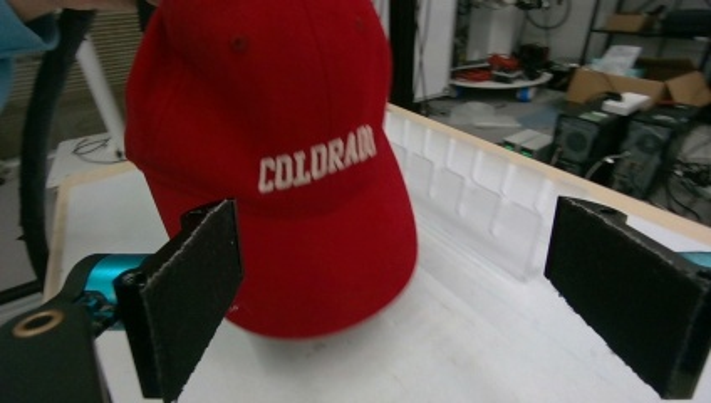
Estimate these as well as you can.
distance from the cap seen at (x=277, y=160) to the point at (x=354, y=385): 15.1 centimeters.
distance from the point at (x=574, y=17) to the point at (x=487, y=262): 326.5 centimeters.
distance from the point at (x=706, y=190) to the point at (x=686, y=31): 124.3 centimeters.
distance from the point at (x=586, y=96) to the point at (x=128, y=284): 273.2 centimeters.
the point at (x=686, y=31) camera distance: 212.3 centimeters.
